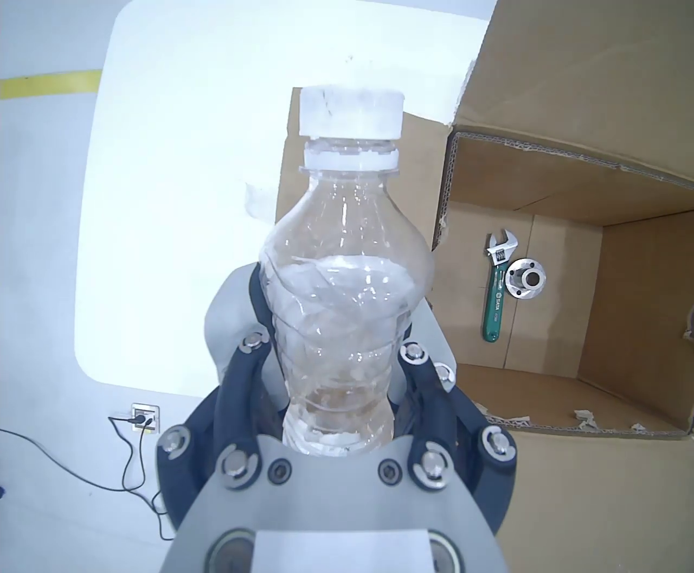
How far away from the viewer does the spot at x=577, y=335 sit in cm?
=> ~36 centimetres
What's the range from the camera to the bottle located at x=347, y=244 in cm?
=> ~8 centimetres
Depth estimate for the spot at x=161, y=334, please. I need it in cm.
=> ~36 centimetres
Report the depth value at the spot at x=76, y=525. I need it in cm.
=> ~97 centimetres
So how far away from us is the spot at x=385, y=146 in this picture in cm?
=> ~8 centimetres
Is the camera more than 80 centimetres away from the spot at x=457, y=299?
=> no
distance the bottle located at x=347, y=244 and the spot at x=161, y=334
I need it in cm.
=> ~39 centimetres
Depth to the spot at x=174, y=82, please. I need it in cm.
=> ~34 centimetres
